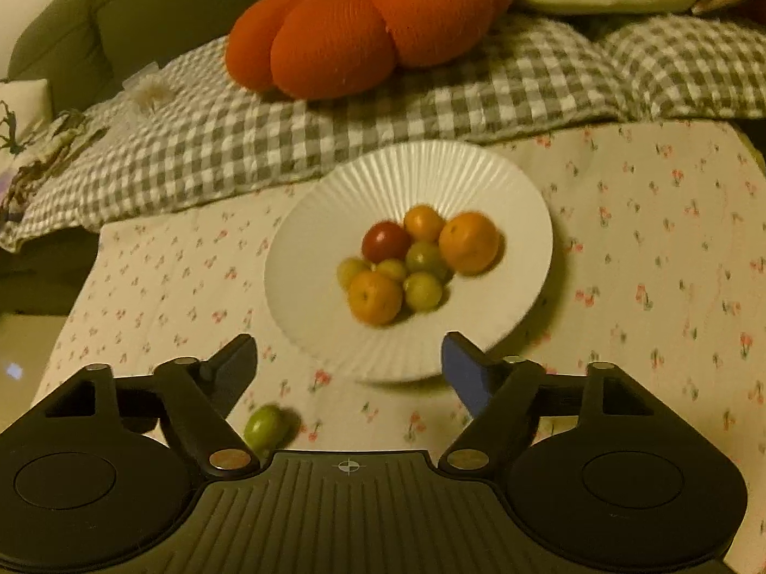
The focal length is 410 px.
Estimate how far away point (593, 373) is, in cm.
7.8
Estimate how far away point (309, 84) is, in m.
0.37
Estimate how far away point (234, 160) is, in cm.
43.8
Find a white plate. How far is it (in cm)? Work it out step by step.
Position in the image: (524, 205)
Edges: (273, 320), (545, 201)
Apparent size = sqrt((545 - 273)^2 + (320 - 201)^2) = 297 px
True size ≈ 20.4 cm
Depth = focal length * true size / apparent size = 410 * 20.4 / 297 = 28.2 cm
